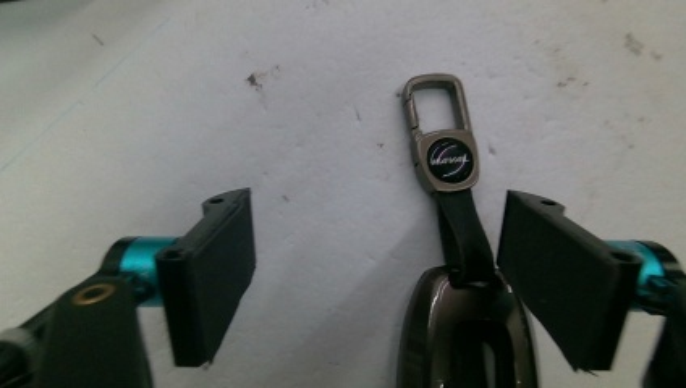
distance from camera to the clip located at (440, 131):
118 mm
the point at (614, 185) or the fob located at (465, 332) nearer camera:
the fob located at (465, 332)
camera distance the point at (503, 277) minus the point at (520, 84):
-26 mm
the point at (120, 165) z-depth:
117 mm
